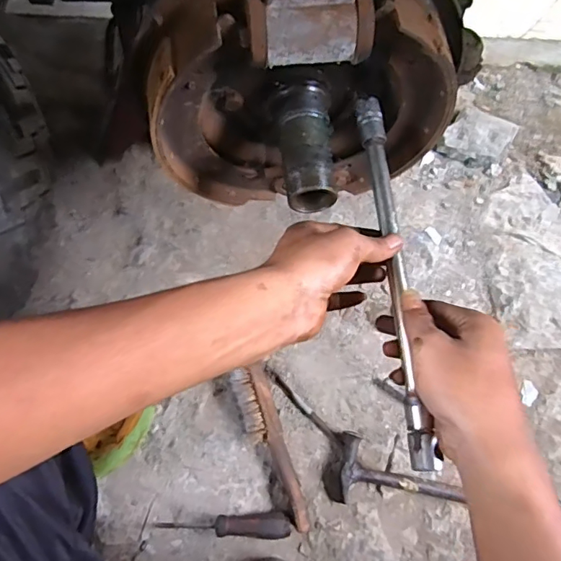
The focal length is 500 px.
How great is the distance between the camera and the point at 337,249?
1.124 feet

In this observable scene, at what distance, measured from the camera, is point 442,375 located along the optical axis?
0.307 m

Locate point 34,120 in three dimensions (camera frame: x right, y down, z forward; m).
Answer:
(-0.337, -0.219, 0.687)

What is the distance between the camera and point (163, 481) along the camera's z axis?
674 millimetres

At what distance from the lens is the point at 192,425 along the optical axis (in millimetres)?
700

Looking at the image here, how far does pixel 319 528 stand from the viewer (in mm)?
655

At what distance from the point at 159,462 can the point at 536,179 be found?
2.539ft

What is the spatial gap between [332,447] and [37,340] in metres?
0.533

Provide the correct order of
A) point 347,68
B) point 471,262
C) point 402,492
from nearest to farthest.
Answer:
point 347,68, point 402,492, point 471,262

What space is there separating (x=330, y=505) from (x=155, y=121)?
0.532 metres

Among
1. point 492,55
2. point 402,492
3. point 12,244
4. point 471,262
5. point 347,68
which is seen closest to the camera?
point 347,68

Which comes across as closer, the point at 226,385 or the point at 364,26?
the point at 364,26

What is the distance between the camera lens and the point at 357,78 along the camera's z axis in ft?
1.420

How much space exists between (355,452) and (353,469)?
23 mm

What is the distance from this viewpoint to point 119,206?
81.2 cm

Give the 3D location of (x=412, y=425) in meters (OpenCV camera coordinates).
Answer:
(0.097, 0.107, 0.367)

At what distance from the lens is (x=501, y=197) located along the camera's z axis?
853 mm

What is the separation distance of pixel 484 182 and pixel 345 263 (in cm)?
62.6

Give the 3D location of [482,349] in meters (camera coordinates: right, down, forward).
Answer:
(0.125, 0.043, 0.310)

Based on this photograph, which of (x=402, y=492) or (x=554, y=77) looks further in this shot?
(x=554, y=77)

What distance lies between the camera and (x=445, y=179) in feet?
2.832

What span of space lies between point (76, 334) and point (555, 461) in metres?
0.716
